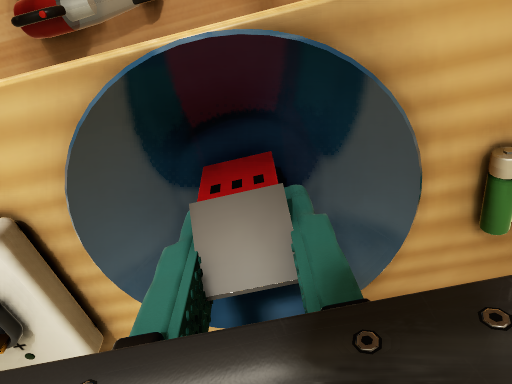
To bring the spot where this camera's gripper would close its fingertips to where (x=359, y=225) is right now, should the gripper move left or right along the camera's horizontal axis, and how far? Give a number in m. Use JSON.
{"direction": "right", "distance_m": 0.054}

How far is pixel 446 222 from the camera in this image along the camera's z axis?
19.6 cm

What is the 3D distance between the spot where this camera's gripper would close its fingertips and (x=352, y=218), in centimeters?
5.3

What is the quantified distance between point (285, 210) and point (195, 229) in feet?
0.108

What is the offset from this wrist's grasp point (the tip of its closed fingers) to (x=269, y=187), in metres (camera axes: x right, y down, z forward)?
(0.008, -0.012, -0.033)

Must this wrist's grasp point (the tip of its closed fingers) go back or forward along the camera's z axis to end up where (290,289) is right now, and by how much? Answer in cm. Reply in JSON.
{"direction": "forward", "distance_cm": 3.1}

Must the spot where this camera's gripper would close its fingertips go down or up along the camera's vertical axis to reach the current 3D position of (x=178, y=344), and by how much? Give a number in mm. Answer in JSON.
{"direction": "down", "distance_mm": 19}

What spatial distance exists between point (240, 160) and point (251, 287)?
60 mm

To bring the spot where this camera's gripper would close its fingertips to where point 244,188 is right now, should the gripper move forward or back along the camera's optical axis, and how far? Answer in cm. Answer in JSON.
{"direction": "back", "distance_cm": 2.5}

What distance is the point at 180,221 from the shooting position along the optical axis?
178 millimetres

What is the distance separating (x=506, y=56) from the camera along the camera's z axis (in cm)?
14.7

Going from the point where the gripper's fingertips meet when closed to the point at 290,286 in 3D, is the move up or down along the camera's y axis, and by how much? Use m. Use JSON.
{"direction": "down", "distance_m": 0.042}

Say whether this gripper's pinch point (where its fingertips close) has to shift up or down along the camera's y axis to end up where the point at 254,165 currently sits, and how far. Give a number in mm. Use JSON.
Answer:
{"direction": "up", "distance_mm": 21}

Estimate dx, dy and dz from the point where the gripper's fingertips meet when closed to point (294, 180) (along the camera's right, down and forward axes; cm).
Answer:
(2.3, -1.6, 1.9)

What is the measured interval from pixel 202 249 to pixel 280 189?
0.035 m

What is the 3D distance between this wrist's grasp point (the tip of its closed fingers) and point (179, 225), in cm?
4.6

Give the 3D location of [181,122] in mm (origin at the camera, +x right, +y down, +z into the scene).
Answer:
(-32, -30, 145)

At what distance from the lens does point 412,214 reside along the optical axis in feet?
0.481

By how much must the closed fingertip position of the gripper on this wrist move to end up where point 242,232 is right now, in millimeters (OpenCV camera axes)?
(-2, 4, -36)

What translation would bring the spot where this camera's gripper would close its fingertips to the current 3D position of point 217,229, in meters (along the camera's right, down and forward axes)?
(-0.011, 0.003, -0.035)
